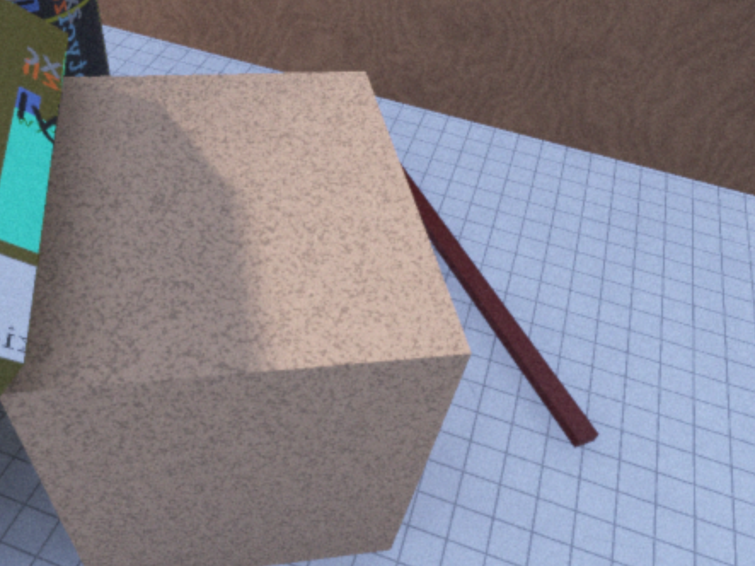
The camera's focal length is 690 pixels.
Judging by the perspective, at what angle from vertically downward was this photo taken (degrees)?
44
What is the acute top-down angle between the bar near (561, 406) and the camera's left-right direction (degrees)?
65
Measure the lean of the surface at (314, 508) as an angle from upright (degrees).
0
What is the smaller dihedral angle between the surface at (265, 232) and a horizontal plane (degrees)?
0
